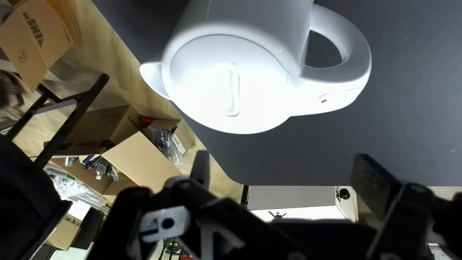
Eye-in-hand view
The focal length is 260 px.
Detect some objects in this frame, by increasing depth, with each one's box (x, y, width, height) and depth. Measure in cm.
1. white electric kettle: [140, 0, 231, 134]; 19.8 cm
2. black jacket: [0, 135, 71, 125]; 44.3 cm
3. cardboard box: [0, 0, 80, 92]; 114.7 cm
4. cardboard box: [52, 106, 129, 89]; 168.8 cm
5. black metal stand: [5, 74, 104, 94]; 182.2 cm
6. clear plastic bag: [143, 127, 40, 42]; 183.7 cm
7. cardboard box: [148, 119, 46, 37]; 193.8 cm
8. clear plastic bag: [52, 176, 37, 24]; 315.2 cm
9. cardboard box: [46, 220, 34, 31]; 341.8 cm

